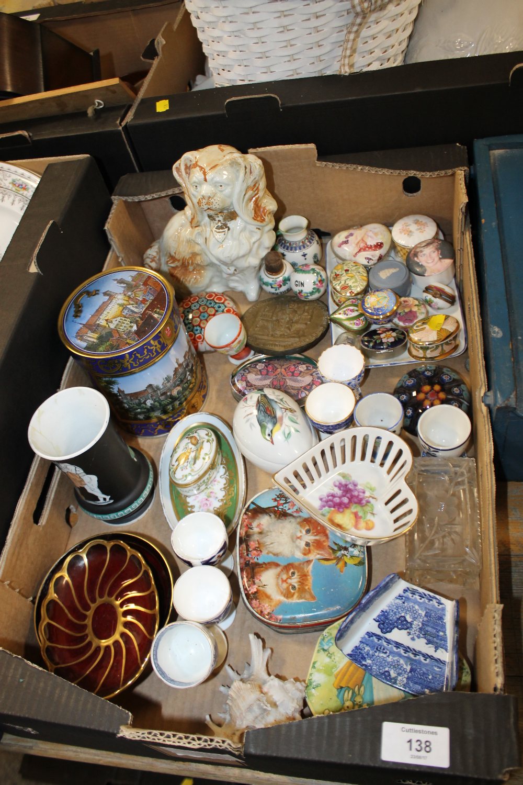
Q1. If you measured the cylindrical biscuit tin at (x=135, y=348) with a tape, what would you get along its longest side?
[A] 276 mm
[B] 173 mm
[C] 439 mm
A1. [B] 173 mm

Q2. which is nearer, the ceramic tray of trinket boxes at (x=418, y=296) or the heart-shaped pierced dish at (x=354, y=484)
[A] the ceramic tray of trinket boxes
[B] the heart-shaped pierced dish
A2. [B] the heart-shaped pierced dish

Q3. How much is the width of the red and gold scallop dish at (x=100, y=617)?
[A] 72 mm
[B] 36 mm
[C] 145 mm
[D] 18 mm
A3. [C] 145 mm

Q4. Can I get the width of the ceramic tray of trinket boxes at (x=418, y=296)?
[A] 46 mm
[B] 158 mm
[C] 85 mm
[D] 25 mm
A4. [B] 158 mm

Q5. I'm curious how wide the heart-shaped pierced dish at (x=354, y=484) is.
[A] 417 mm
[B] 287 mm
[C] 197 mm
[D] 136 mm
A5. [D] 136 mm

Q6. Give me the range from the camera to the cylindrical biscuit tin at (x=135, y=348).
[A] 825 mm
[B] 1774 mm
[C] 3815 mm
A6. [A] 825 mm

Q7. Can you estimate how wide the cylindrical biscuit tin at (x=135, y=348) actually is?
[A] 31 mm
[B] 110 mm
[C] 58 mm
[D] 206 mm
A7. [B] 110 mm

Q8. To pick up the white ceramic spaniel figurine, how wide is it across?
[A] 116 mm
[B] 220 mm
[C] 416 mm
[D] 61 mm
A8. [A] 116 mm

